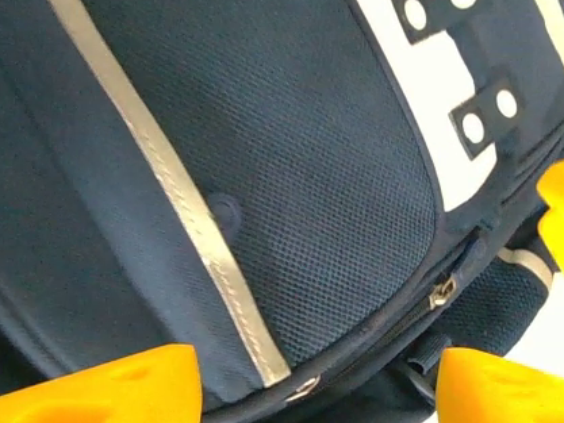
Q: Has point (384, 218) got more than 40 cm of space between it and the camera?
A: No.
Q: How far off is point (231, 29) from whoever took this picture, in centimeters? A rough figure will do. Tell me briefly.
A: Looking through the camera, point (231, 29) is about 17 cm away.
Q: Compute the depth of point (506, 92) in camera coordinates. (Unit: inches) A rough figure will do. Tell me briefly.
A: From the viewpoint of this photo, point (506, 92) is 10 in away.
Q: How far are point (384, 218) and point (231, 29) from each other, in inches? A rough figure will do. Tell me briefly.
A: The straight-line distance between point (384, 218) and point (231, 29) is 3 in.
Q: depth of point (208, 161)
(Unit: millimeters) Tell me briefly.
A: The camera is separated from point (208, 161) by 153 mm.
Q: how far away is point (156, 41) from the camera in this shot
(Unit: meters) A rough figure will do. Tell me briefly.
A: Point (156, 41) sits 0.15 m from the camera.
